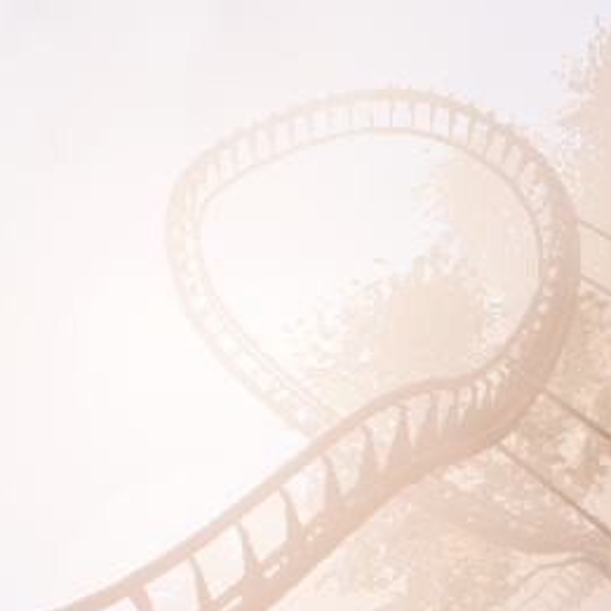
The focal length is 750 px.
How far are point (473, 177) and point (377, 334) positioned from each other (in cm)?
5264

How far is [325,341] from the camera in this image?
38590 mm

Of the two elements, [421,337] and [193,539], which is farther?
[421,337]

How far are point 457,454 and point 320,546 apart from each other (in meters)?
3.89

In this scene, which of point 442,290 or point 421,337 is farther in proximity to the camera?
point 442,290

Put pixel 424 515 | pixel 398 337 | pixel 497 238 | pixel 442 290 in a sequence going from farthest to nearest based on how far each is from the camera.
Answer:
pixel 497 238, pixel 442 290, pixel 398 337, pixel 424 515

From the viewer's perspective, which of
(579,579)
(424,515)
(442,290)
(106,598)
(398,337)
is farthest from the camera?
(579,579)

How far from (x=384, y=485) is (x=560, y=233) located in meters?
14.6

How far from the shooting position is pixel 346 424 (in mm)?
13777

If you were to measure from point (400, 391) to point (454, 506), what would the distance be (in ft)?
48.0

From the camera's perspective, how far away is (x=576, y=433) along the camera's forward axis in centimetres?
7012

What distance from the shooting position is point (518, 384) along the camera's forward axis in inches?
738

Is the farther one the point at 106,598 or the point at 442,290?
the point at 442,290

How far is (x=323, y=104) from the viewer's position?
29332mm

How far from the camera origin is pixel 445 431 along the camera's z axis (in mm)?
16216

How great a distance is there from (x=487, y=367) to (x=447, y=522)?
1149 cm

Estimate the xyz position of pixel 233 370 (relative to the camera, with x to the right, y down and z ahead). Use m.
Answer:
(-2.36, 1.97, 25.45)

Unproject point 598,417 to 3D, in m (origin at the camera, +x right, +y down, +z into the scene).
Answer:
(12.89, 4.67, 34.49)

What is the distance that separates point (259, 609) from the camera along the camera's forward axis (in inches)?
492

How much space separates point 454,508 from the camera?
27999 millimetres

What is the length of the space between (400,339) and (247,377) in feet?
26.6

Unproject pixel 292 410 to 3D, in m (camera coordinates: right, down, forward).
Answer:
(-0.42, 3.25, 25.53)

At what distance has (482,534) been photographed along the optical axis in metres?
27.9
